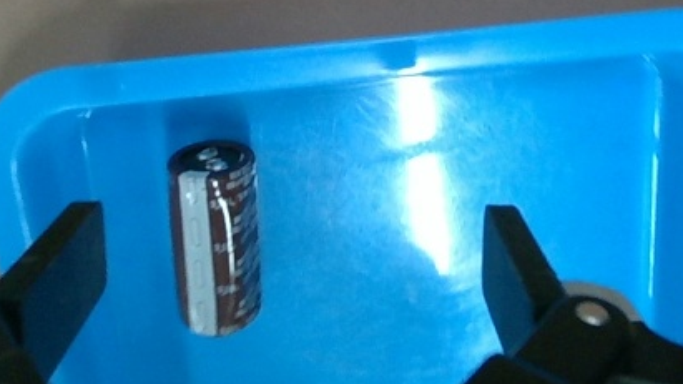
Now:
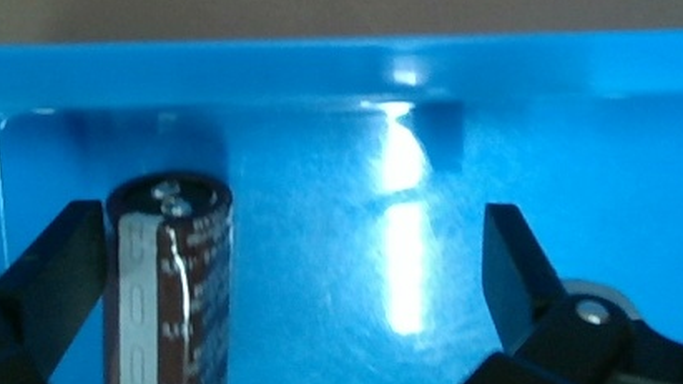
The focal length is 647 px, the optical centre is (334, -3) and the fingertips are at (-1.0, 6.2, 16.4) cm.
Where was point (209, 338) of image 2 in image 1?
[246, 253]
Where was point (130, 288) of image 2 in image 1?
[190, 222]
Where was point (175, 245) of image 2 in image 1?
[218, 190]
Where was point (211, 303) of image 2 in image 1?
[246, 228]
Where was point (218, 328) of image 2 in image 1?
[252, 245]
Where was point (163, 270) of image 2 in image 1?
[211, 207]
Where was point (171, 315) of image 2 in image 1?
[219, 237]
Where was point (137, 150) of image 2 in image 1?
[184, 127]
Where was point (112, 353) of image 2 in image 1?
[180, 266]
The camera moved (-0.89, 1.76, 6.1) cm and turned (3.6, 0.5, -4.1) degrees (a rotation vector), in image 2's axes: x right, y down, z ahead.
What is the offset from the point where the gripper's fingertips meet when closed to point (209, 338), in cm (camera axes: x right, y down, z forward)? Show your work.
Match in image 1: (246, 253)
Lens distortion: small
Corrected for the turn = (246, 253) rotated by (-3.6, -0.5, 4.1) degrees = (218, 294)
Parallax in y = 294 - 338 = -44 px
Pixels from centre = 294 - (-3) = 297 px
Depth = (focal length · move down - pixels from centre · move ahead) / parallax = (647 · 1.76 - 297 · 6.1) / (-44) = (1138.72 - 1811.7) / (-44) = -672.98 / (-44) = 15.3 cm
Right of the camera = (x - centre x) · depth / focal length = (209 - 334) · 15.3 / 647 = -3.0 cm
Down from the camera = (y - centre y) · depth / focal length = (338 - (-3)) · 15.3 / 647 = 8.1 cm
Offset = (right, down, depth) - fingertips = (-3.0, 8.1, 15.3) - (-1.0, 6.2, 16.4) = (-2.0, 1.9, -1.1) cm
Between the fingers? maybe
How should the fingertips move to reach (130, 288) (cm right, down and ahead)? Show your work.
Match in image 1: (190, 222)
Lens distortion: small
Corrected for the turn = (190, 222) rotated by (-3.6, -0.5, 4.1) degrees = (163, 258)
Parallax in x = 163 - 130 = 33 px
Pixels from centre = 163 - 334 = -171 px
Depth = (focal length · move right - pixels from centre · move ahead) / parallax = (647 · (-0.89) - (-171) · 6.1) / 33 = (-575.83 - (-1043.1)) / 33 = 467.27 / 33 = 14.2 cm
Right of the camera = (x - centre x) · depth / focal length = (130 - 334) · 14.2 / 647 = -4.5 cm
Down from the camera = (y - centre y) · depth / focal length = (288 - (-3)) · 14.2 / 647 = 6.4 cm
Offset = (right, down, depth) - fingertips = (-4.5, 6.4, 14.2) - (-1.0, 6.2, 16.4) = (-3.5, 0.2, -2.2) cm
Between the fingers? maybe
